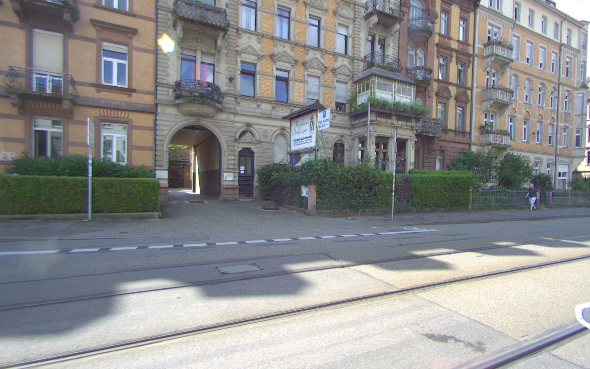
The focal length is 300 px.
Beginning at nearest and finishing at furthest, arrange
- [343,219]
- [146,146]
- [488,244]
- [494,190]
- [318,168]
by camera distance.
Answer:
[488,244] → [343,219] → [318,168] → [146,146] → [494,190]

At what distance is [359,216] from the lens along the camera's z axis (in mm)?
12829

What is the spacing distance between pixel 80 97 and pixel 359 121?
15.3 metres

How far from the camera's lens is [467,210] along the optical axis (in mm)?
16236

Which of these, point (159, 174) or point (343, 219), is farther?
point (159, 174)

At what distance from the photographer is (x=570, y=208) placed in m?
19.9

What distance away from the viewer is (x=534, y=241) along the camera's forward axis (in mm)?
8122

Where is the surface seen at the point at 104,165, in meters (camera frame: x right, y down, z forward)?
(-8.43, -0.89, 13.27)

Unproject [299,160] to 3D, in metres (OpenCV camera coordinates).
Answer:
(0.09, -1.08, 12.87)

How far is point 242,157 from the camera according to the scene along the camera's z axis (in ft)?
58.9

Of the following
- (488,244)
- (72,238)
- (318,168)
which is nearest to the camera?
(72,238)

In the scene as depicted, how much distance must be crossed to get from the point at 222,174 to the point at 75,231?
9366 mm

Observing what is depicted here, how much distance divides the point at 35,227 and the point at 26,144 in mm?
7724

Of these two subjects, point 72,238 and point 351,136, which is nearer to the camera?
point 72,238

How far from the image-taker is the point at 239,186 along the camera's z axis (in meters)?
17.9

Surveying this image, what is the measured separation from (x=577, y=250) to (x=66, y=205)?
1408 cm

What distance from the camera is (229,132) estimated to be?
17.1 m

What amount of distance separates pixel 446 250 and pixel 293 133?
9673 millimetres

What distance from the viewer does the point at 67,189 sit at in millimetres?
9344

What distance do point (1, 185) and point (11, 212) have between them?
2.58 ft

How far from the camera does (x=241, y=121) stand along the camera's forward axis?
17.5 m

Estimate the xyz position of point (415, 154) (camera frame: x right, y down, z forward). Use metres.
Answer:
(9.54, -2.49, 24.33)
